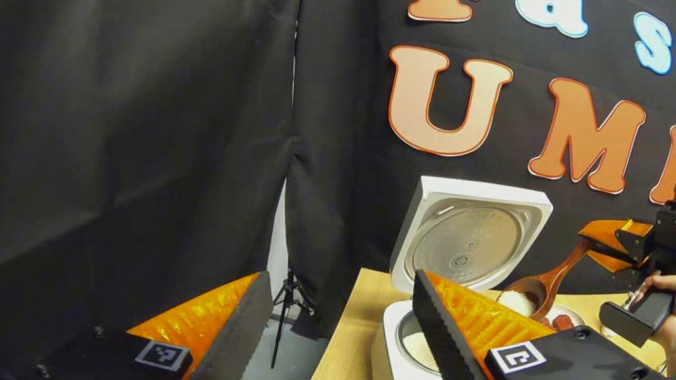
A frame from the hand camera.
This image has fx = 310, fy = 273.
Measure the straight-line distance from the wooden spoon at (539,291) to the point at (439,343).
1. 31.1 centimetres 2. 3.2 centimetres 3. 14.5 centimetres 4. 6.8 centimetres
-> 1
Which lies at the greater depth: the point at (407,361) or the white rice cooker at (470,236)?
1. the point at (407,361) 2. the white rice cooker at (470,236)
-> 2
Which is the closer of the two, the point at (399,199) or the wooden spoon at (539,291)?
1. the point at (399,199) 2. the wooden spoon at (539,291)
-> 2
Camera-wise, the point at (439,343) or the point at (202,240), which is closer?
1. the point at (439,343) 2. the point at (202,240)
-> 1
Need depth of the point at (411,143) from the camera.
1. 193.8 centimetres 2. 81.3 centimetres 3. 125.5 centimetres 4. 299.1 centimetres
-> 2
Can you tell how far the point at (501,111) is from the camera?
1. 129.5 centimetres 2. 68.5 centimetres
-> 2
